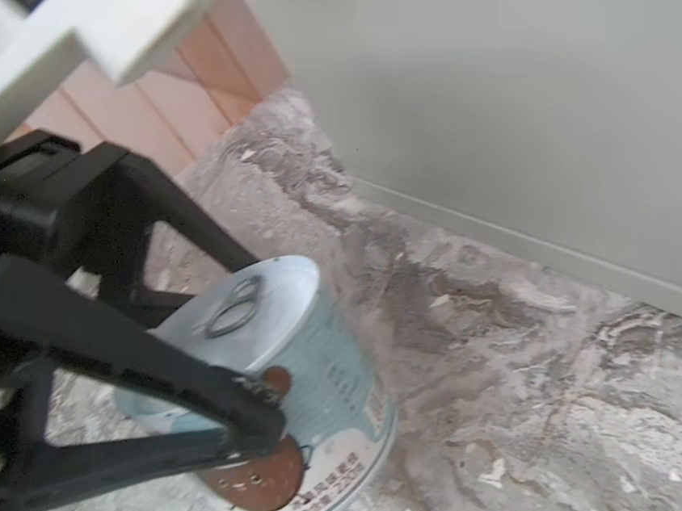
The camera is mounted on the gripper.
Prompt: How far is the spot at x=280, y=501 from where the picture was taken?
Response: I'd estimate 7.1 inches.

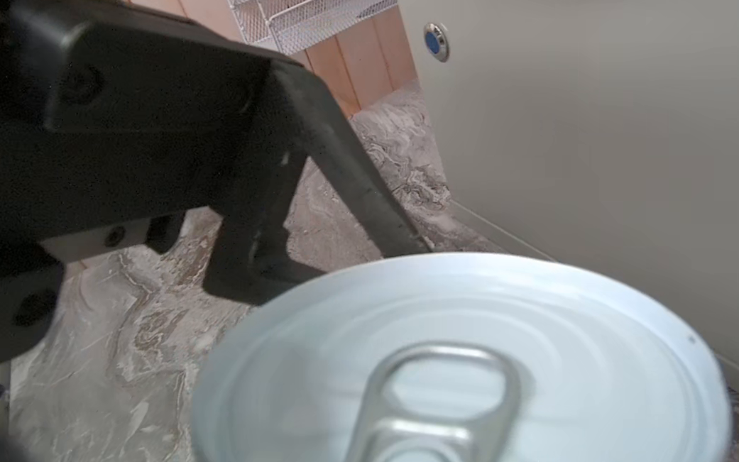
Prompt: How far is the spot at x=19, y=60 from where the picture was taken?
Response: I'd estimate 3.7 inches.

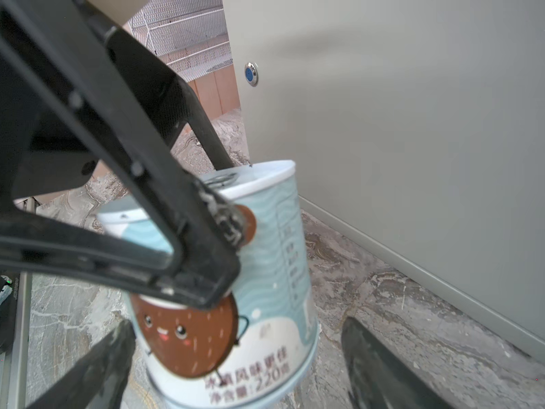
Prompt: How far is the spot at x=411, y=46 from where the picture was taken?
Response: I'd estimate 6.6 inches.

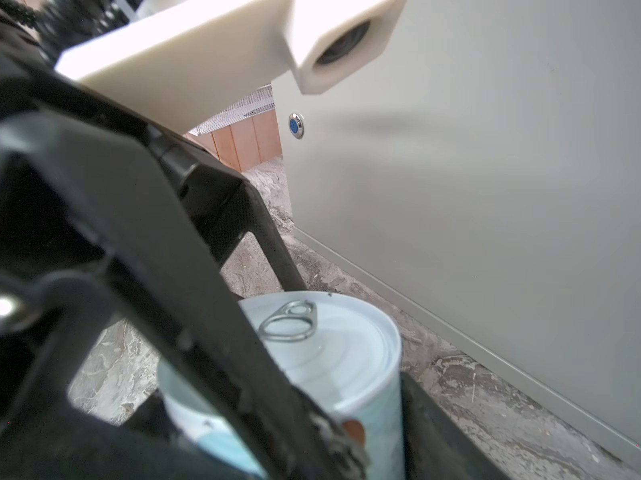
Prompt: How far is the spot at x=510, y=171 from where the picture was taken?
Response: I'd estimate 7.1 inches.

